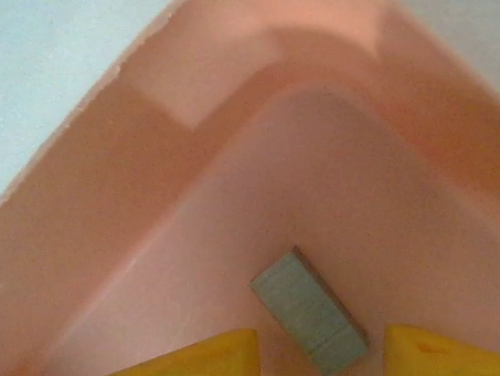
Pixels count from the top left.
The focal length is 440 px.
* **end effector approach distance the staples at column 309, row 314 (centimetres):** 0.5
